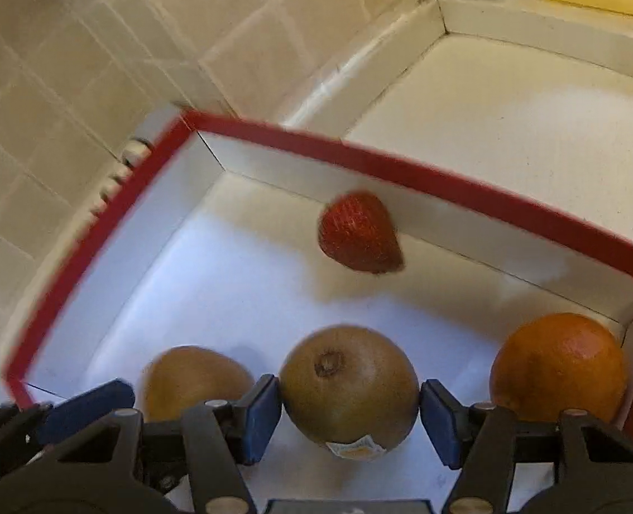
### The spot at 192,194 or the spot at 177,109, farther from camera? Reply in plain English.
The spot at 177,109 is further.

### The spot at 526,449 or the spot at 335,312, farther from camera? Reply in plain English.
The spot at 335,312 is further.

### The spot at 430,389 or the spot at 345,258, farther from camera? Reply in plain English.
The spot at 345,258 is further.

### Range to the spot at 523,3? Reply in plain English.
It's about 292 mm away.

### Between the spot at 335,312 and the spot at 430,389, what's the distance? Reply in plain English.
I get 111 mm.

### I'm wondering how far the spot at 526,449 is from the spot at 523,3. Reply in plain English.
Around 373 mm.

